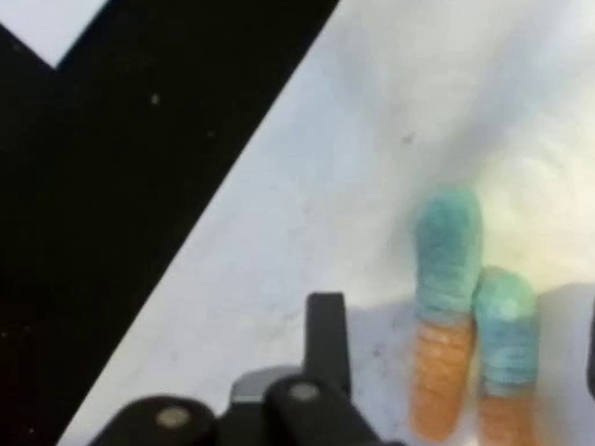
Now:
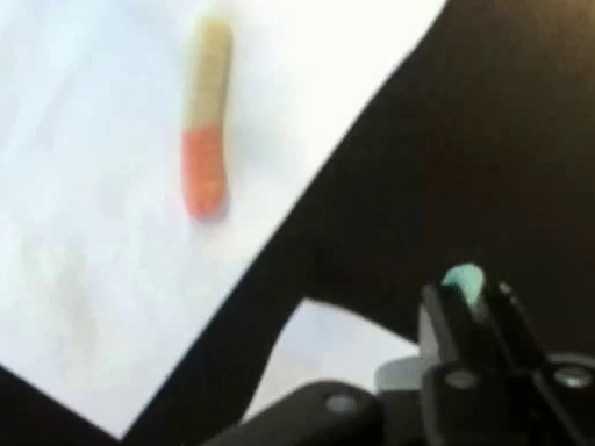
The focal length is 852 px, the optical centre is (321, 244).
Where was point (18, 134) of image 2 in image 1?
out of view
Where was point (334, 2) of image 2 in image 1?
out of view
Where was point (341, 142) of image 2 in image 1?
out of view
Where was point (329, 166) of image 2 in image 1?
out of view
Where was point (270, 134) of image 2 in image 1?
out of view
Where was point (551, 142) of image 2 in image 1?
out of view
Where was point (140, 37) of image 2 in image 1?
out of view
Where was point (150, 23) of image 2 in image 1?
out of view
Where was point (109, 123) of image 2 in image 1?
out of view
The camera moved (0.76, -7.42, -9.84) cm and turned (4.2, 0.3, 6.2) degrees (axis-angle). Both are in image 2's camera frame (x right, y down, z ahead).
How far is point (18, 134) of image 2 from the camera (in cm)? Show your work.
Match in image 1: out of view, so can't triangulate
Depth by eye ≈ 24.1 cm
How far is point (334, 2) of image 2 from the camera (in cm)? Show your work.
Match in image 1: out of view, so can't triangulate
Depth by eye ≈ 23.2 cm
